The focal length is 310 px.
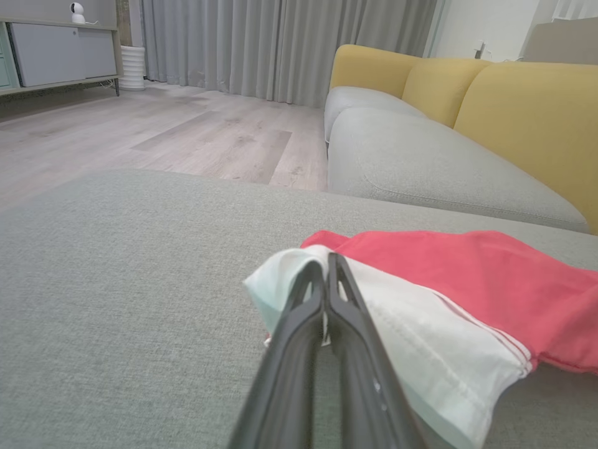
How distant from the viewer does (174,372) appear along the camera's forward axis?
179 millimetres

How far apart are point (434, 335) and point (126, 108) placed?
2.73 metres

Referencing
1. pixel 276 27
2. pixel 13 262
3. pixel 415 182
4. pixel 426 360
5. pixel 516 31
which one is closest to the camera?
pixel 426 360

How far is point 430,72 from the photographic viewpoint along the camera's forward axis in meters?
2.02

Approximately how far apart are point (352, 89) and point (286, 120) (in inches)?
26.96

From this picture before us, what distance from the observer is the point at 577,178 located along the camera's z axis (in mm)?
728

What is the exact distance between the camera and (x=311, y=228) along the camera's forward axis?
1.084 ft

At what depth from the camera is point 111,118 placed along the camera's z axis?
2.03 metres

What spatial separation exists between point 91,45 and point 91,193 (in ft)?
8.40

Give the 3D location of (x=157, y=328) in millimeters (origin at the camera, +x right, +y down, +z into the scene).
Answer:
(-93, 69, 204)

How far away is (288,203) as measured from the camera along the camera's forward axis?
387mm

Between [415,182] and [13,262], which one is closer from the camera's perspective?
[13,262]

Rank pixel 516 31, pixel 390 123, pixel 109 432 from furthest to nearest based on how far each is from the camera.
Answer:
pixel 516 31 → pixel 390 123 → pixel 109 432

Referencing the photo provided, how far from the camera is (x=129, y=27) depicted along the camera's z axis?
2.94 metres

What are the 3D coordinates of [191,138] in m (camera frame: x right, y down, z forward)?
(-0.635, -0.509, 1.880)

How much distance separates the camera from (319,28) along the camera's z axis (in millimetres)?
3308

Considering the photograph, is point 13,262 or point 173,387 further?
point 13,262

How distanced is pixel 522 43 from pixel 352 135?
4.475 feet

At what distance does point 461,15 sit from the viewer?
2.42 m

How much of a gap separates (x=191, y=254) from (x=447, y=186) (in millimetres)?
556

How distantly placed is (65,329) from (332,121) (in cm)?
171.9

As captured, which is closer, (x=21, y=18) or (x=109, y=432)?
(x=109, y=432)

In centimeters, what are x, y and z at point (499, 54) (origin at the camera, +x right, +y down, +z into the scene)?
(122.4, -104.2, 176.7)
